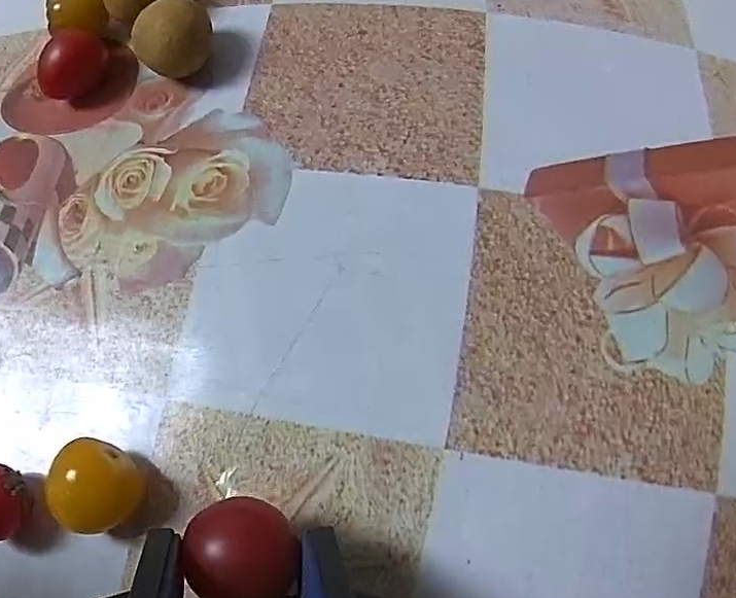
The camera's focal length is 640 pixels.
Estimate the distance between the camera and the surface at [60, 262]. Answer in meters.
0.162 m
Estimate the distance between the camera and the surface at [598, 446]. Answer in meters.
0.132 m
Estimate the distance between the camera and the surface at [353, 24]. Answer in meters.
0.181 m
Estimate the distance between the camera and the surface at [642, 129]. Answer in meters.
0.159 m
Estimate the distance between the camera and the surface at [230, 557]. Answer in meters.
0.104 m
